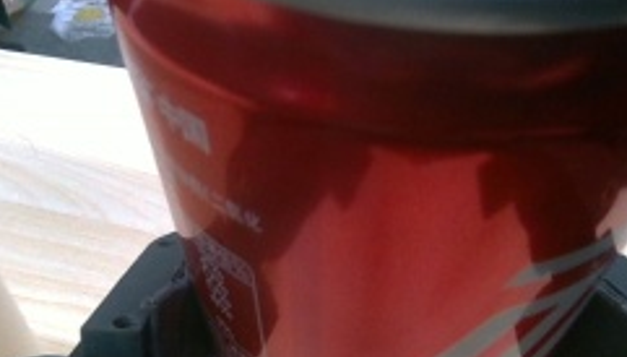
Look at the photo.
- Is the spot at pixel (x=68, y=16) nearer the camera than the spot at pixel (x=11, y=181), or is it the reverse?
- The spot at pixel (x=11, y=181).
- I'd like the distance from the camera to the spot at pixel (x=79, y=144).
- Approximately 30.4 cm.
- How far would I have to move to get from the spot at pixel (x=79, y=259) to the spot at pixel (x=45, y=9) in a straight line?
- Approximately 169.7 cm.
